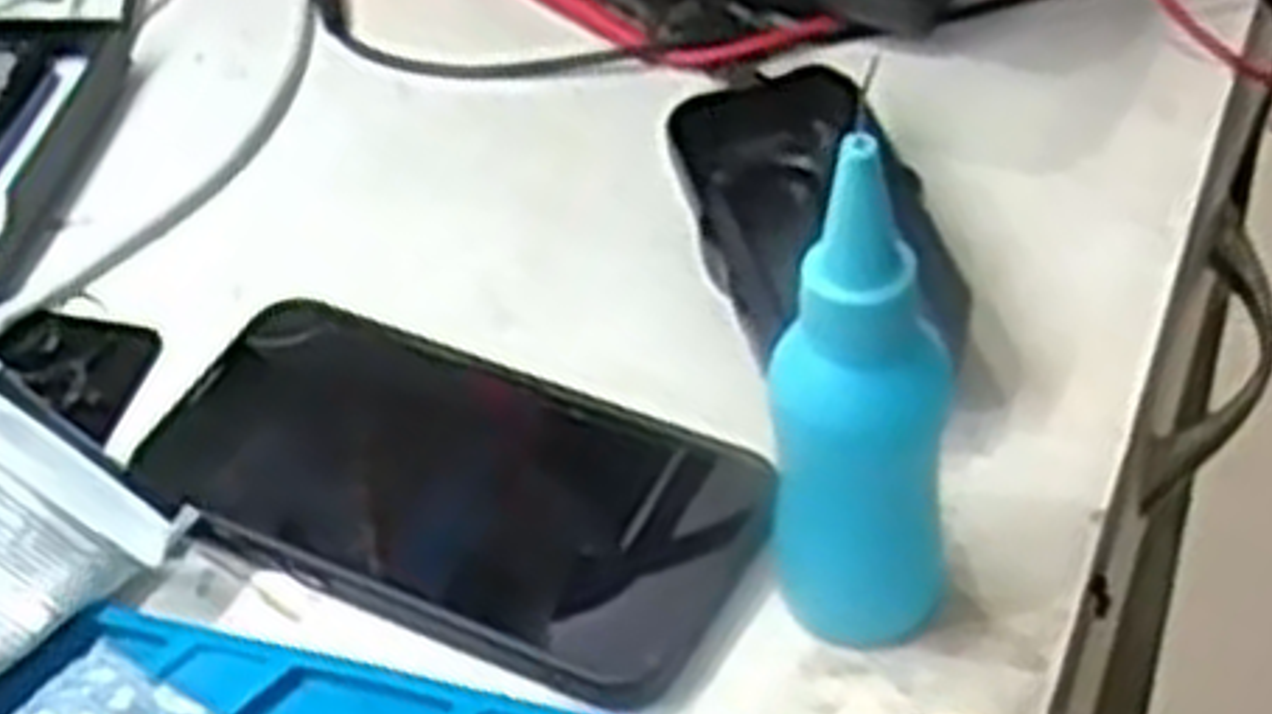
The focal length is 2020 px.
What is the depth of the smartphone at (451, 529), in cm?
48.4
